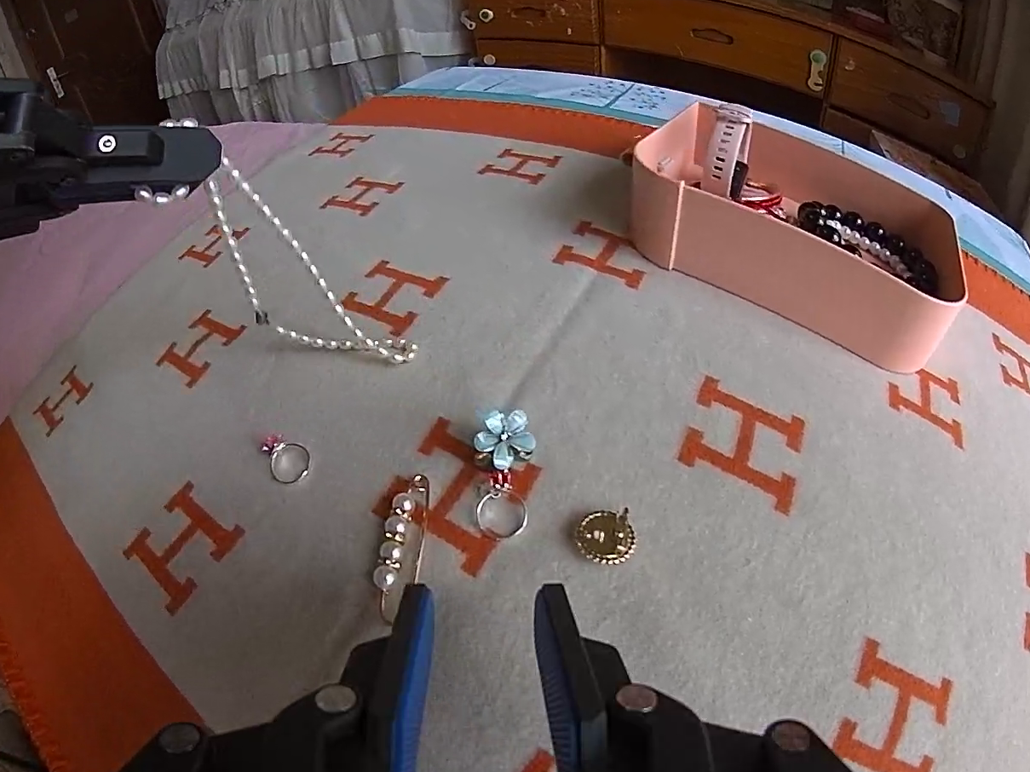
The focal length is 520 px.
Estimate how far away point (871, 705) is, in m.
0.118
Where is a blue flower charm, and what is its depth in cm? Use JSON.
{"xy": [506, 440], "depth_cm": 17.4}
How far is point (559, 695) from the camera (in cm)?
8.7
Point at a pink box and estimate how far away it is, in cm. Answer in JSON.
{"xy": [686, 228], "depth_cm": 20.8}
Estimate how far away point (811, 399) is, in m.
0.182
